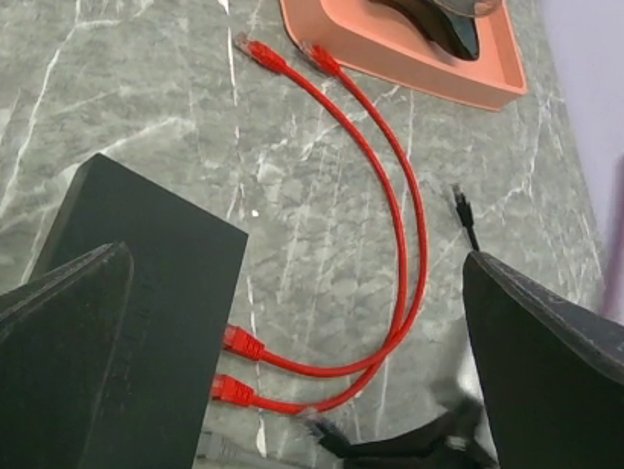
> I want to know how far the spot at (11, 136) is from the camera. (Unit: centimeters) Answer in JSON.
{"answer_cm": 29.6}
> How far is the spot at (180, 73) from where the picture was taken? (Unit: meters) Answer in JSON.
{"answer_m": 0.378}
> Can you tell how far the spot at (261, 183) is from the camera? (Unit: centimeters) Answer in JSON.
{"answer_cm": 40.3}
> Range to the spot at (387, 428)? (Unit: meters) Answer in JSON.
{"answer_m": 0.428}
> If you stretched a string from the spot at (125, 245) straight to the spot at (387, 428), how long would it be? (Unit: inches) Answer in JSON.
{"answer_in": 9.2}
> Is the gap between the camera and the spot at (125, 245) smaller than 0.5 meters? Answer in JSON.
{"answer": true}
